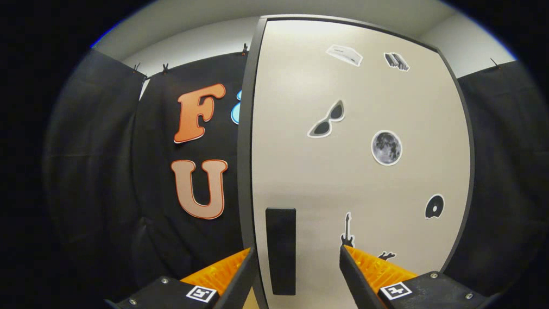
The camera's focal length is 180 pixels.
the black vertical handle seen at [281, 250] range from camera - 16.9 cm
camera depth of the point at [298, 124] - 19.7 cm
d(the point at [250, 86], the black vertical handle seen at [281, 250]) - 22.5 cm
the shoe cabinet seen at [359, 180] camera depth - 18.5 cm
